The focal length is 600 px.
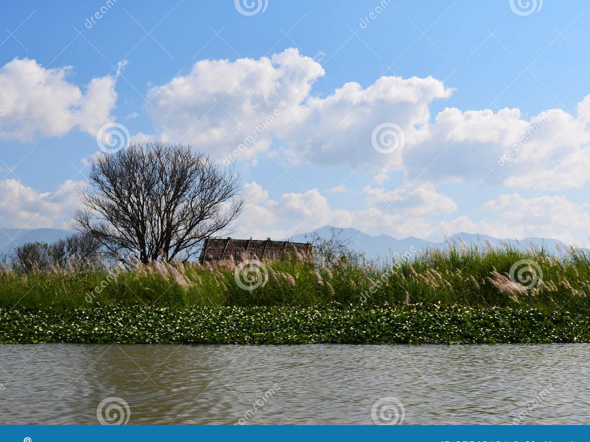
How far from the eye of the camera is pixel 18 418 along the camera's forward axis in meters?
5.34

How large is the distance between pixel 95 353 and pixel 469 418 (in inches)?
248

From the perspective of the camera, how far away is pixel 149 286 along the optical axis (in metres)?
14.8

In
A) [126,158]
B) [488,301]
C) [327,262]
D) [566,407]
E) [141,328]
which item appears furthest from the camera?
[126,158]

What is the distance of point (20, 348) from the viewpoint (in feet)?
32.9

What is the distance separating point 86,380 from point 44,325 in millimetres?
5359

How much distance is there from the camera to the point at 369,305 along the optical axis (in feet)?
45.0

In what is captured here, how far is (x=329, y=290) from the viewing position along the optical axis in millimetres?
14519

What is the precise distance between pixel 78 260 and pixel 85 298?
2.86m

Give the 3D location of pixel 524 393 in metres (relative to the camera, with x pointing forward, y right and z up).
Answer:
(5.99, 2.30, -1.74)

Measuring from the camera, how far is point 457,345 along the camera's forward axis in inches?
391

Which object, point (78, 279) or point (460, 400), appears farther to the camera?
point (78, 279)

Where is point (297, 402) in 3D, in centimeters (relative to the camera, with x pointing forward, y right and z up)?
(567, 2, -170)

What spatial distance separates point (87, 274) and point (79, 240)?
140 ft

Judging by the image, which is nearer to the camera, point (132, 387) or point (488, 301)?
point (132, 387)

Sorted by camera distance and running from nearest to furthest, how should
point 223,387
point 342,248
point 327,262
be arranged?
point 223,387
point 327,262
point 342,248

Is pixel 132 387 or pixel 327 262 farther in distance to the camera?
pixel 327 262

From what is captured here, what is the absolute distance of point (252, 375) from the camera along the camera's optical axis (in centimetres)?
716

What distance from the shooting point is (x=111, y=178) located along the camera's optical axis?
135 ft

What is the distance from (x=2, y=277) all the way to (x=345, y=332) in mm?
10022

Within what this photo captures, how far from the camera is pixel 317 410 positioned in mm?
5361

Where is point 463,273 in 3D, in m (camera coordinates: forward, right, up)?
(14.68, 4.13, -1.28)

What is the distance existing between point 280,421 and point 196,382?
6.52ft
